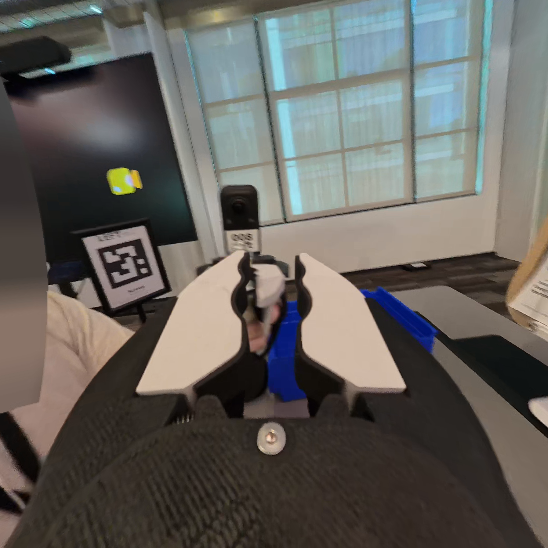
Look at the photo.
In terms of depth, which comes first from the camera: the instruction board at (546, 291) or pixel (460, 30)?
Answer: It's the instruction board at (546, 291).
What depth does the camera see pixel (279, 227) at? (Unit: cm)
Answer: It's roughly 292.4 cm from the lens.
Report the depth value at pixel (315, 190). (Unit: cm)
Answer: It's roughly 287.3 cm from the lens.
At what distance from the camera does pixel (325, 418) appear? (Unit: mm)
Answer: Pixel (325, 418) sits about 56 mm away.
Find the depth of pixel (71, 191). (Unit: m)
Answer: Roughly 1.417 m.
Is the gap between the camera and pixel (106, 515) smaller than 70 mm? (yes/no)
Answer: yes
